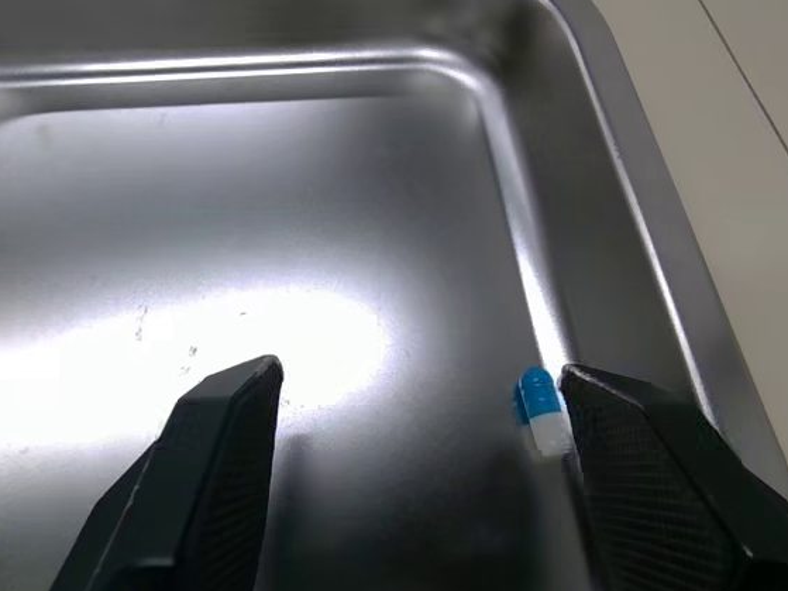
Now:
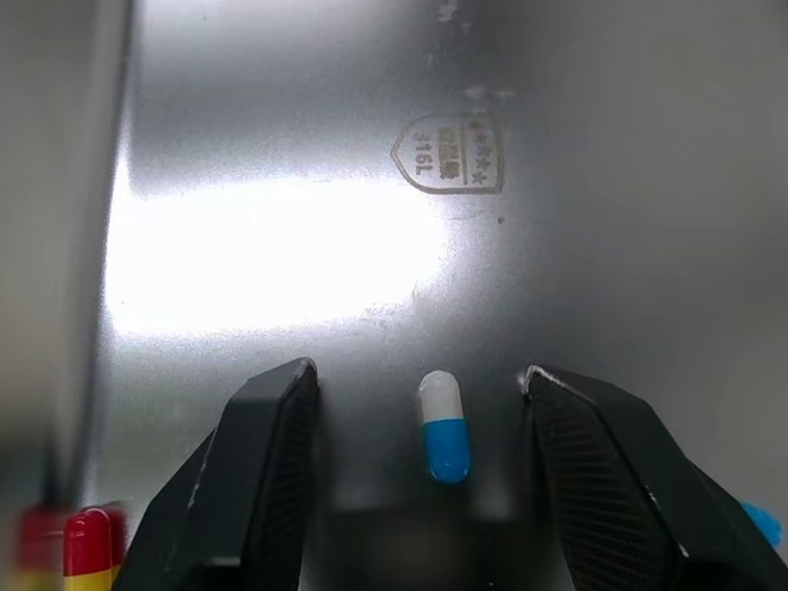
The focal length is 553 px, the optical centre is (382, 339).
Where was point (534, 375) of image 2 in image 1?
on the gripper
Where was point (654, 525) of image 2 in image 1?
on the gripper
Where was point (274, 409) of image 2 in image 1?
on the gripper
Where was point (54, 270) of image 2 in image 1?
out of view
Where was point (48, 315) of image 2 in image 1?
out of view
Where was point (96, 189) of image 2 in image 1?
out of view
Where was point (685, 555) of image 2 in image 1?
on the gripper
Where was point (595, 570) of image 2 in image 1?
on the gripper
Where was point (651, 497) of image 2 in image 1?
on the gripper
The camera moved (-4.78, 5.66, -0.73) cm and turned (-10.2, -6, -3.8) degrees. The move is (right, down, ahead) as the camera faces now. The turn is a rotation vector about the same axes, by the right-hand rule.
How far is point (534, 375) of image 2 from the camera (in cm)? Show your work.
Match in image 1: it moves with the camera, so can't triangulate
Depth ≈ 10.7 cm
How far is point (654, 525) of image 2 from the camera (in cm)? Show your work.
Match in image 1: it moves with the camera, so can't triangulate
Depth ≈ 5.9 cm
